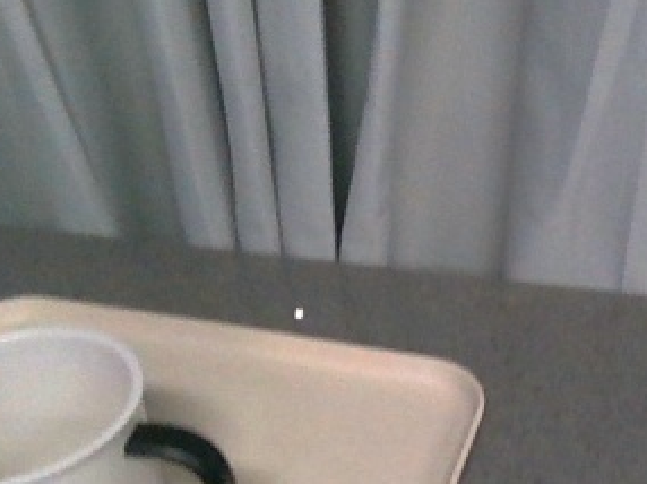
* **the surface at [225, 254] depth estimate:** 636 mm
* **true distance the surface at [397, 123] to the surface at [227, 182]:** 135 mm
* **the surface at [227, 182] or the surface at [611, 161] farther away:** the surface at [227, 182]
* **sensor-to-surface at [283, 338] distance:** 514 mm
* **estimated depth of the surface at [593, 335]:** 508 mm
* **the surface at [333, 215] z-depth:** 596 mm
